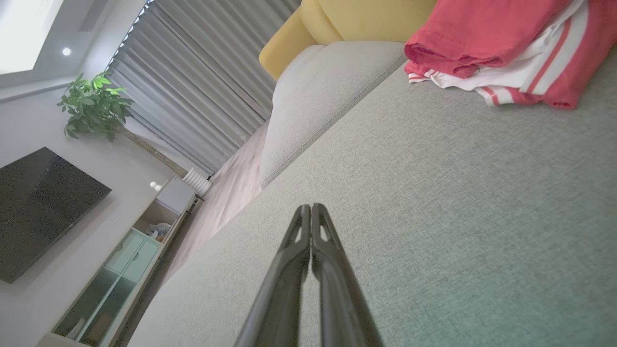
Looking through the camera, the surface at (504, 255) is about 0.13 meters away.
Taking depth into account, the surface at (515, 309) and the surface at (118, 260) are 2.48 meters apart.
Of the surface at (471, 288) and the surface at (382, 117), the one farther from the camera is the surface at (382, 117).
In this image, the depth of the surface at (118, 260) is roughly 1.89 meters.
